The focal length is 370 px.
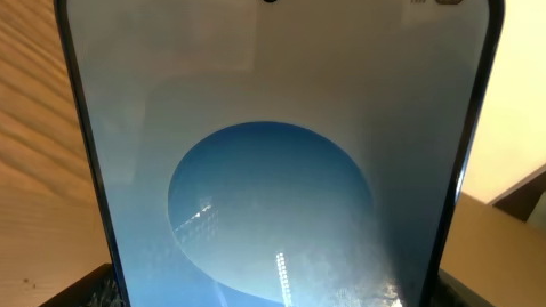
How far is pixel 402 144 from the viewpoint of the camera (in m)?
0.07

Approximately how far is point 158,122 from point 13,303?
0.34m

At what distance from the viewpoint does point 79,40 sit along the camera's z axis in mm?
64

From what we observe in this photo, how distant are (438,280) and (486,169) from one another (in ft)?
2.34

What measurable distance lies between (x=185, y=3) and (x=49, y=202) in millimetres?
293

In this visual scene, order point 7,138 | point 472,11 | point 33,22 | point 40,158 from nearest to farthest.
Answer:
point 472,11, point 33,22, point 7,138, point 40,158

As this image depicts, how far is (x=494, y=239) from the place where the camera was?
814 millimetres

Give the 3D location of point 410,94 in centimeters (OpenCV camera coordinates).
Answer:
(2.4, -1.0, 6.5)

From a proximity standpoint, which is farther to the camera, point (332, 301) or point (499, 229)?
point (499, 229)

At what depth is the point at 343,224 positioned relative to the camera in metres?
0.08

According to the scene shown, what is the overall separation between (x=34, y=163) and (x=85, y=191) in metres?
0.06

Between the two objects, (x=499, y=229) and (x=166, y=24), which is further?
(x=499, y=229)

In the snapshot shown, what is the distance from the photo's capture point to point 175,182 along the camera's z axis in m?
0.07

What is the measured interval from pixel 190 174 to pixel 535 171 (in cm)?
69.9

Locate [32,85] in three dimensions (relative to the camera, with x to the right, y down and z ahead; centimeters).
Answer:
(-15.7, -4.5, 24.1)

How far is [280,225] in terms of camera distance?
0.255 ft

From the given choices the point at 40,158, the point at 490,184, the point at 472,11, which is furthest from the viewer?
the point at 490,184

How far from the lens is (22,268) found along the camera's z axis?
1.002ft

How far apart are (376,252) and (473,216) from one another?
88.8 centimetres

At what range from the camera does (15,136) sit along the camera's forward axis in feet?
0.81

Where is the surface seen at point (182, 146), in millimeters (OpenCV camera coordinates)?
(-17, -1, 72)

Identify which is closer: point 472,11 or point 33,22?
point 472,11

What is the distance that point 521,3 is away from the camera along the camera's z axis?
0.33m
